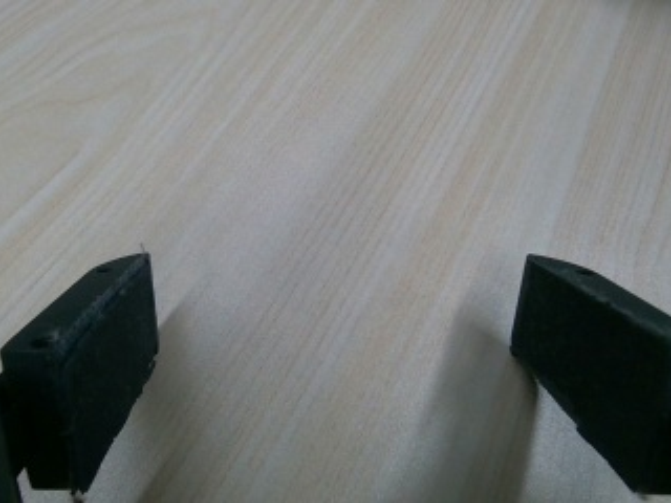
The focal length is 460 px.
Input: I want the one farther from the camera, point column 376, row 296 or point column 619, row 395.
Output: Point column 376, row 296 is farther.
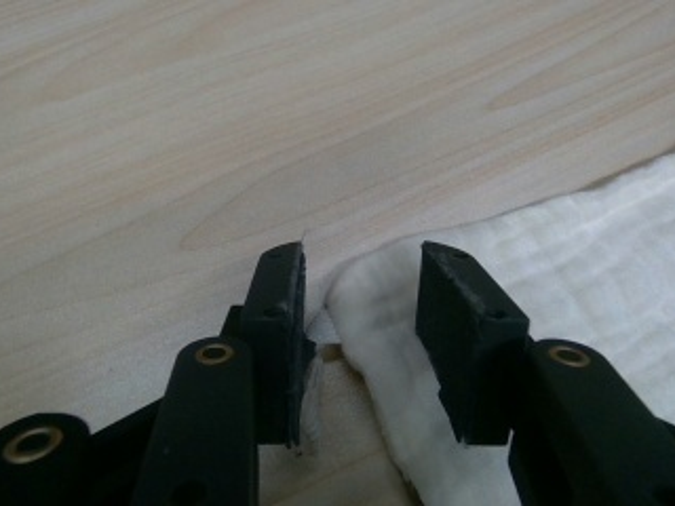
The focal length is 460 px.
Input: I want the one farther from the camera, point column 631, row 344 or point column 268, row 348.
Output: Point column 631, row 344 is farther.
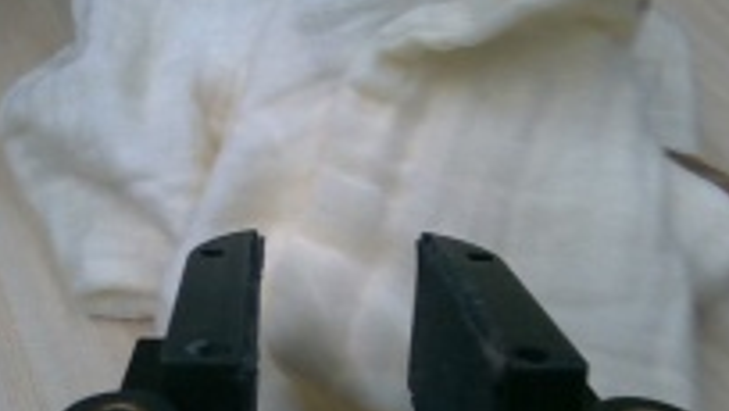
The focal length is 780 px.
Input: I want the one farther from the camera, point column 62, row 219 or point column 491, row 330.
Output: Point column 62, row 219 is farther.
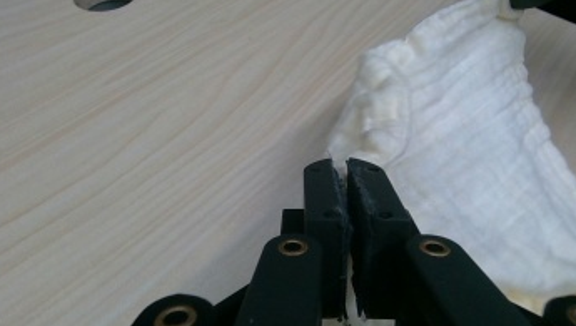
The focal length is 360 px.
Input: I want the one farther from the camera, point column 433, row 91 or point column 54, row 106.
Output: Point column 54, row 106 is farther.
